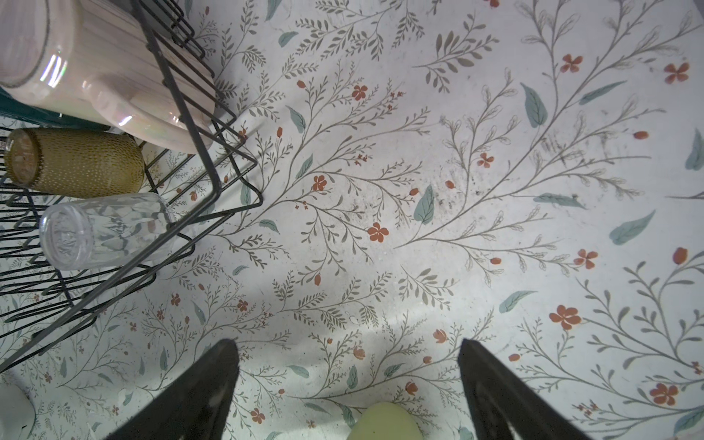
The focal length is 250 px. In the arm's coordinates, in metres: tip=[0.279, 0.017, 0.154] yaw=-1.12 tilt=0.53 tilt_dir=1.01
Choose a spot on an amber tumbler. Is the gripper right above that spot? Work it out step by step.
Amber tumbler: at (84, 164)
Going straight down, the gripper lands at: (396, 269)
Gap right in the picture ≈ -0.292 m
Gap up in the picture ≈ 0.092 m
Picture right, in the arm's axes = (cos(yaw), sin(yaw)) = (cos(-1.12), sin(-1.12)) = (0.436, -0.900)
Picture up, in the arm's axes = (-sin(yaw), cos(yaw)) = (0.900, 0.436)
Move = gap right × picture right + gap up × picture up = -0.292 × (0.436, -0.900) + 0.092 × (0.900, 0.436) = (-0.045, 0.303) m
Goal = tip + move = (0.279, 0.017) + (-0.045, 0.303) = (0.234, 0.320) m
Length of the move = √((-0.045)² + 0.303²) = 0.306 m
Lined up (within 0.02 m)? 0.306 ≥ 0.02, so no
